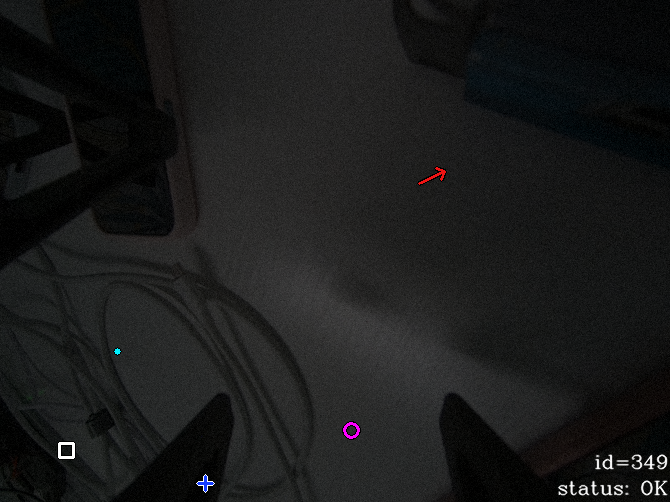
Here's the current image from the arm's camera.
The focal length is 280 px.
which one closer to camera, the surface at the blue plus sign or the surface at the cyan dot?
The surface at the blue plus sign
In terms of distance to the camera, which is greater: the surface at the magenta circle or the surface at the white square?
The surface at the white square
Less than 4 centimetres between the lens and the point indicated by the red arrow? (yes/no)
No
